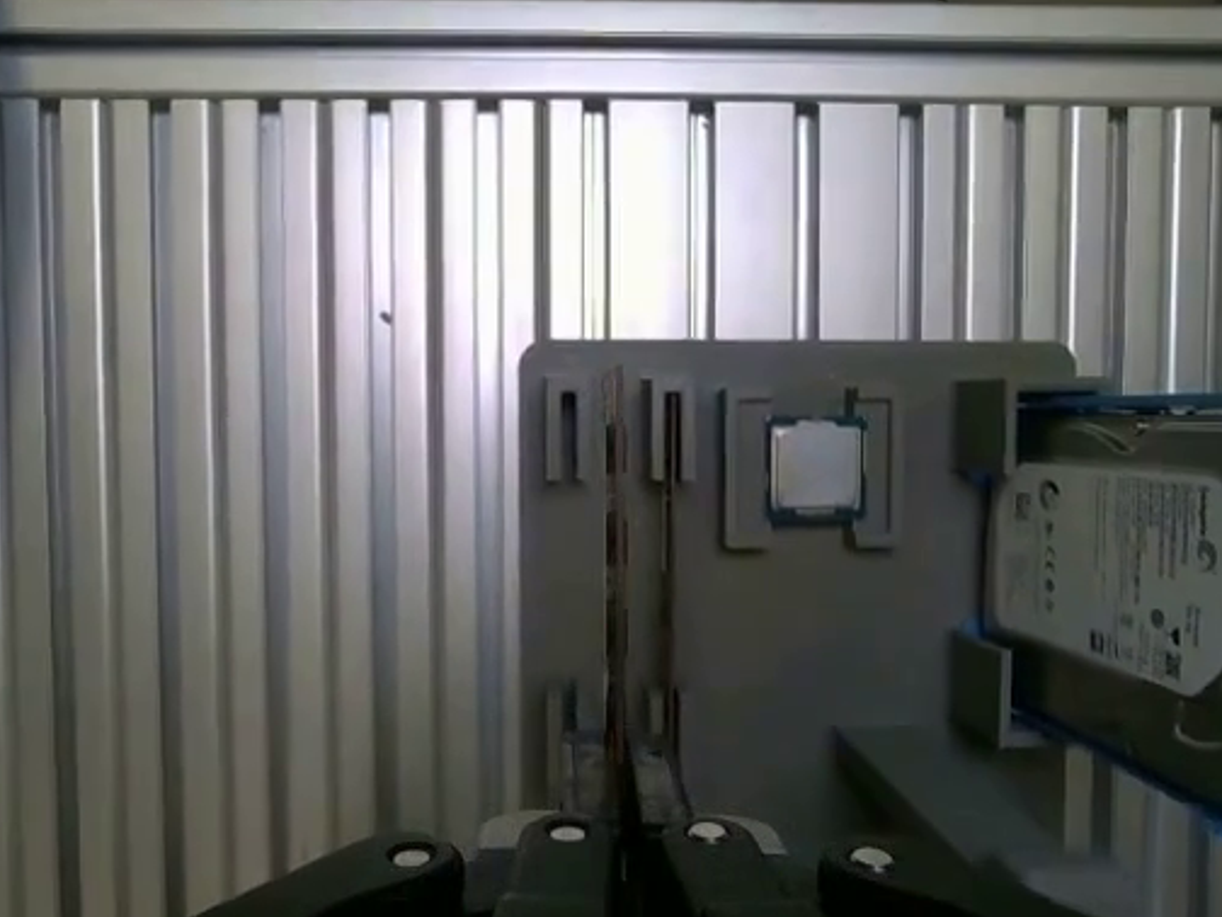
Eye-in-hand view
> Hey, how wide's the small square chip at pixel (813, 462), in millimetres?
33 millimetres.
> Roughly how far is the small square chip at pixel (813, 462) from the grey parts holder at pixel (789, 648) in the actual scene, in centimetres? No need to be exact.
7 centimetres.
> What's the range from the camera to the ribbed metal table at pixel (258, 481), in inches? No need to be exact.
14 inches.
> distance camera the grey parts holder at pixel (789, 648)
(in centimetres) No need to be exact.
35 centimetres.
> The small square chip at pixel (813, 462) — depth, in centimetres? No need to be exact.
34 centimetres.
